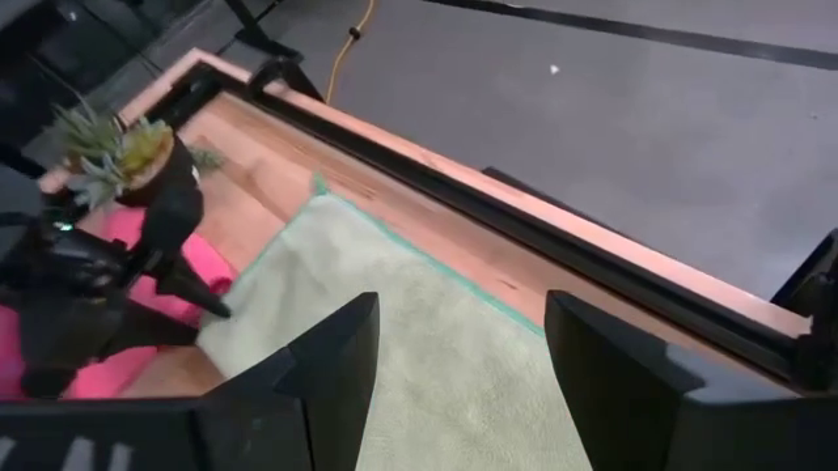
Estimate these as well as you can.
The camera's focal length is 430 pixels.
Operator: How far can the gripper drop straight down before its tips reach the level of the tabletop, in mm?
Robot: The tips are 194 millimetres up.
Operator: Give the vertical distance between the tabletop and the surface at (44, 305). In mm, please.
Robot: Its height is 129 millimetres.
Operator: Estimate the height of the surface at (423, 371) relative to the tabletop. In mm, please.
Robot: It's 0 millimetres up.
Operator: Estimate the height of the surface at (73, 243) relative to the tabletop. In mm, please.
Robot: It's 139 millimetres up.
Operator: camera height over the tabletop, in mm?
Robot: The camera is at 294 millimetres.
